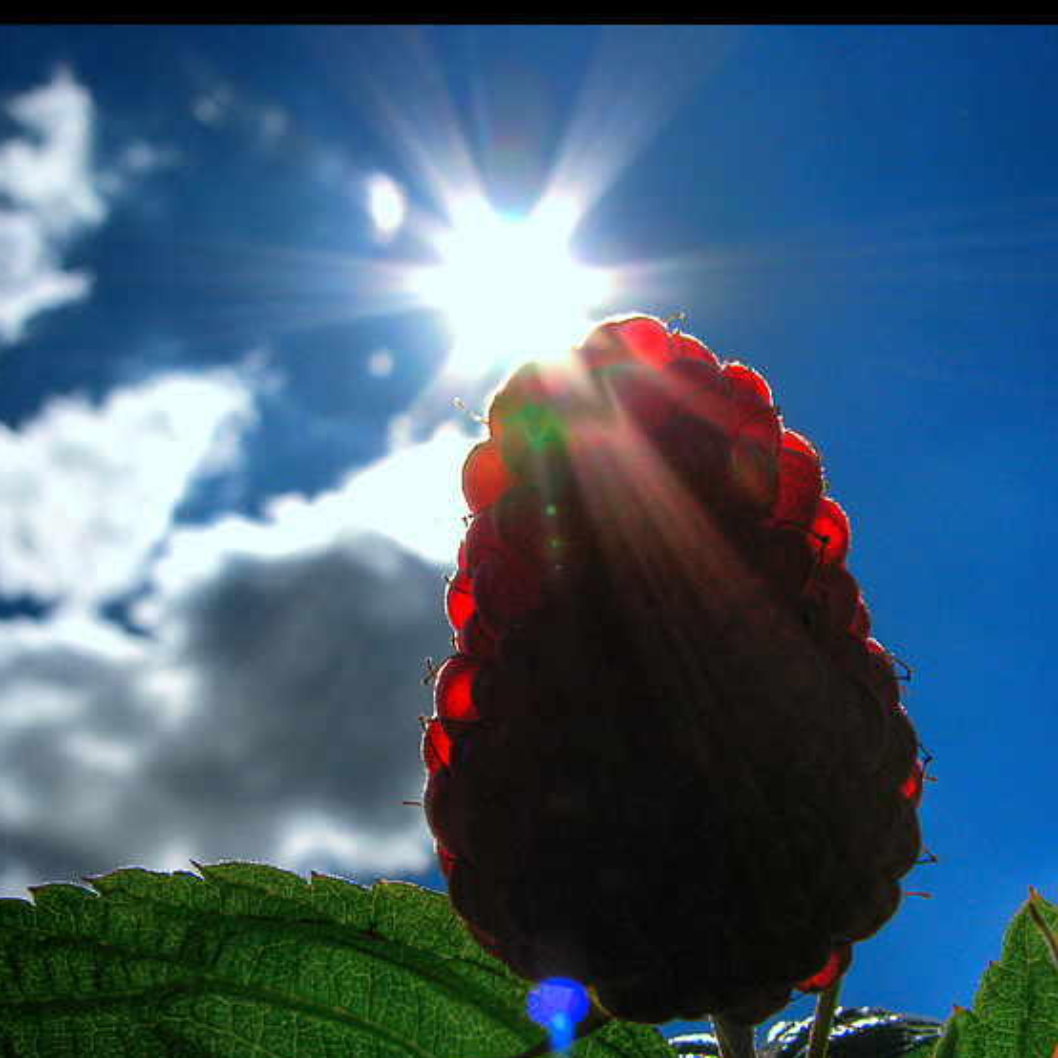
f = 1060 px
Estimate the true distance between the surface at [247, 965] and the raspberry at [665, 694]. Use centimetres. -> 2.3 centimeters
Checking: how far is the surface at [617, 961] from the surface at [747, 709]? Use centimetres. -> 1.0 centimeters
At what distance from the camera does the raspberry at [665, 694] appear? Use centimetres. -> 3.6 centimeters
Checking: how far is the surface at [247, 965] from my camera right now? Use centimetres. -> 4.6 centimeters
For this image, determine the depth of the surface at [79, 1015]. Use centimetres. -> 4.4 centimeters
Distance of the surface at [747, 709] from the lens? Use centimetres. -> 3.5 centimeters
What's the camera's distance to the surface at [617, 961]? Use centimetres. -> 3.7 centimeters
